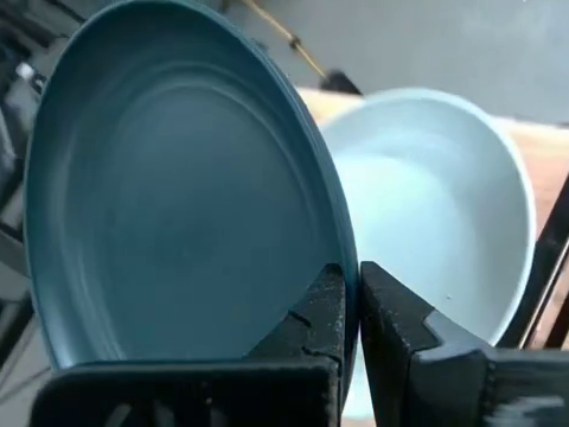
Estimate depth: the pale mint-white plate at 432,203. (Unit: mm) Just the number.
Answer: 220
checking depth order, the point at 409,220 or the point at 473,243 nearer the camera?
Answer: point at 473,243
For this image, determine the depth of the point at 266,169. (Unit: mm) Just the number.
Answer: 124
